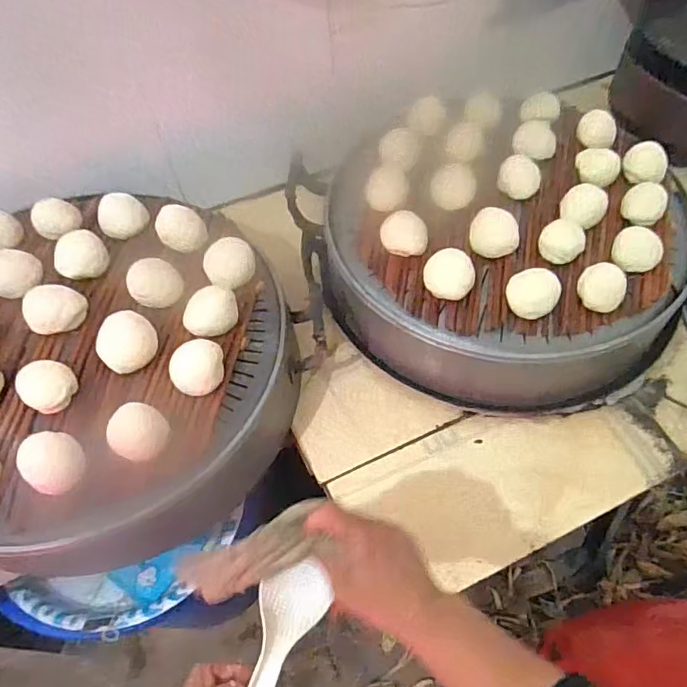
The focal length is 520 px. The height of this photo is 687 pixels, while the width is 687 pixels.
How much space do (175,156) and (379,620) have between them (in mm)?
839

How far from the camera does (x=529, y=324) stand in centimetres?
66.9

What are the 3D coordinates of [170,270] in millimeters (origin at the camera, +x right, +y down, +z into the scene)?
(-216, -84, 721)

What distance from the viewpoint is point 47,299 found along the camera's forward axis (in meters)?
0.67

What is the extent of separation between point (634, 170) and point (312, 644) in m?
1.13

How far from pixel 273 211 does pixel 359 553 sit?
755mm

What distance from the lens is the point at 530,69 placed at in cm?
112.2

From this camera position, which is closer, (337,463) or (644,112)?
(337,463)

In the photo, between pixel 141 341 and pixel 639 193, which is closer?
pixel 141 341

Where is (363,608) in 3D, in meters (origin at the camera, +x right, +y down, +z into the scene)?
(0.016, 0.208, 0.382)

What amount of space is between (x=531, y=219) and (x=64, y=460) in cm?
67.2

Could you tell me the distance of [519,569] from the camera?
1.09 meters

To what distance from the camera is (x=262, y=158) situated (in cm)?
99.6

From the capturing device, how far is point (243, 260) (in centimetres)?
72.4

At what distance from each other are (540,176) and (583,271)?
17.6 cm

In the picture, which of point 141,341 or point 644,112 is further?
point 644,112

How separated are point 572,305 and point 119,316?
0.56 metres

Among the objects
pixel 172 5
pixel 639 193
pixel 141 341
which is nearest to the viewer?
pixel 141 341

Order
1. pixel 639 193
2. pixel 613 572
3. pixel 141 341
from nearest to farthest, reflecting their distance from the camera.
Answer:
pixel 141 341
pixel 639 193
pixel 613 572

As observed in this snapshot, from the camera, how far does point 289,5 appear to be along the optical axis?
2.862 ft

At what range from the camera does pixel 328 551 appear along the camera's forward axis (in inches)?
16.13

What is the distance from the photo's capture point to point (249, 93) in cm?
94.0

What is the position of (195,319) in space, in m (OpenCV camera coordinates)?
(-0.179, -0.022, 0.689)
